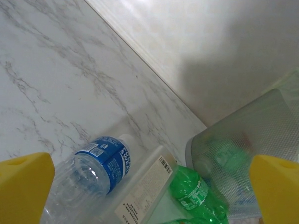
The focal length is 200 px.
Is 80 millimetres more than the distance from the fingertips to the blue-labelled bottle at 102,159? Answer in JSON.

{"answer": false}

